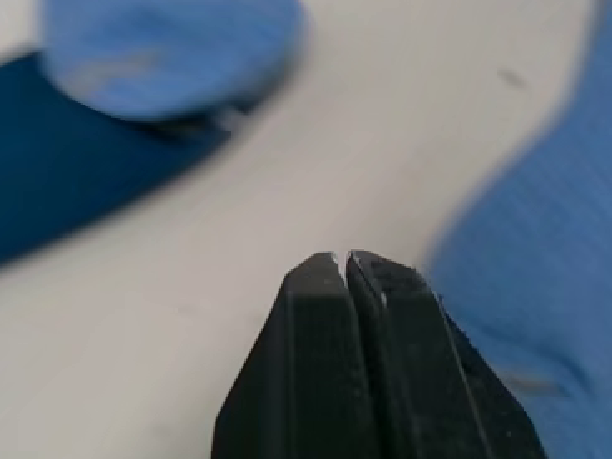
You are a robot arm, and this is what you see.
Calculate the distance from the spot at pixel column 496, row 64 to the spot at pixel column 521, row 456.
(A) 7.3 inches (B) 4.3 inches
(A) 7.3 inches
Estimate how far from the lens the spot at pixel column 496, row 64 is.
(A) 8.9 inches (B) 13.4 inches
(A) 8.9 inches
Which of the spot at pixel column 521, row 271 and the spot at pixel column 243, row 178 is at the greater distance from the camera?
(A) the spot at pixel column 243, row 178 (B) the spot at pixel column 521, row 271
(A) the spot at pixel column 243, row 178
